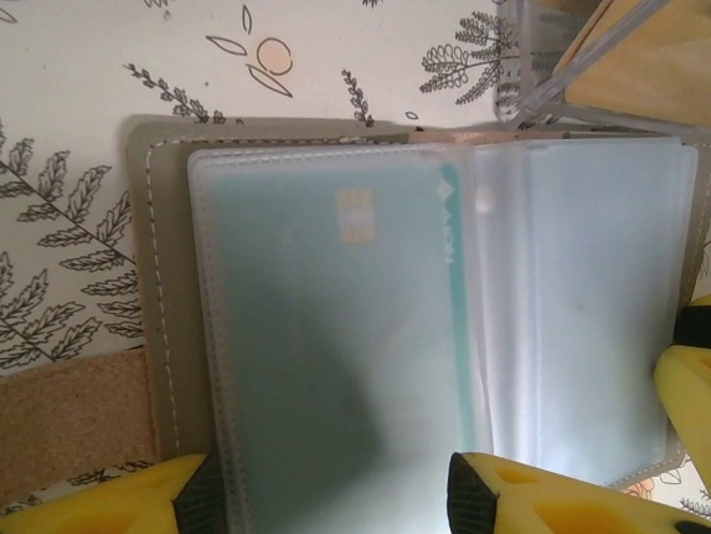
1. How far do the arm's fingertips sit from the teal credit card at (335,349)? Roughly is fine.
1 in
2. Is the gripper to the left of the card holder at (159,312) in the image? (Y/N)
N
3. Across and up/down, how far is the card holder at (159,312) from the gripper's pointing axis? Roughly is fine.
left 1 in; up 1 in
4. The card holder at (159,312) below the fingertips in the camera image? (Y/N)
N
